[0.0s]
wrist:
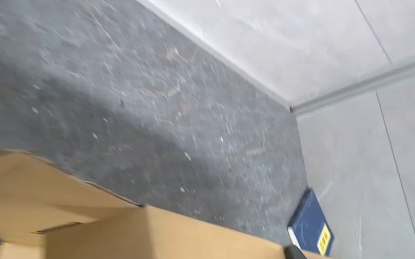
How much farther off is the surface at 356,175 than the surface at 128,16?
~393mm

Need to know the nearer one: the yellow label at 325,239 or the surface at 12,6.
The surface at 12,6

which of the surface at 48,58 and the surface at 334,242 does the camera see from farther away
The surface at 334,242

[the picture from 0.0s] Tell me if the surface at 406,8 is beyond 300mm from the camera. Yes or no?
Yes

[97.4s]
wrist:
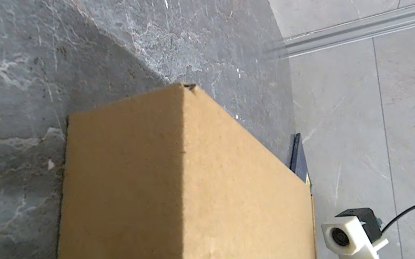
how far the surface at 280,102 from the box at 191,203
~563mm

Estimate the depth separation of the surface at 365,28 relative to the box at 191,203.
~727mm

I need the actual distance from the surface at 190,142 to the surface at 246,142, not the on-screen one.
~60mm

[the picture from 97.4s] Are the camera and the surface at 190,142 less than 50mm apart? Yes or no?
No

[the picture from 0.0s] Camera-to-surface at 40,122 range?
~299mm

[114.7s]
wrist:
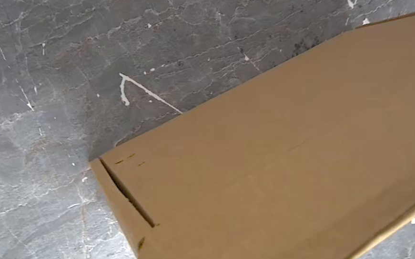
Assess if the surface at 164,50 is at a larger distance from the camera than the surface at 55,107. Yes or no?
Yes

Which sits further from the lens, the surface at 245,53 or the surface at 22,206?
The surface at 245,53

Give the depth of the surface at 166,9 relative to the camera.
~279mm

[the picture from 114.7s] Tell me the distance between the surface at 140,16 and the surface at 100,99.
~74mm

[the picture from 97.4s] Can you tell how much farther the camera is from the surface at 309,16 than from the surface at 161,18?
~571mm

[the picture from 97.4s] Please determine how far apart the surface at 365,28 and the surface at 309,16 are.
~141mm

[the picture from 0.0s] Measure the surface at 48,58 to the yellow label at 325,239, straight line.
~719mm

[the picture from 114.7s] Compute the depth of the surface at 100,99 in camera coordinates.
~254mm

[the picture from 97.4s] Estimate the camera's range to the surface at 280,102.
~635mm

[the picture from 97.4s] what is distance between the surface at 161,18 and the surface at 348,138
~707mm

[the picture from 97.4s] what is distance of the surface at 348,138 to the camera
~813mm

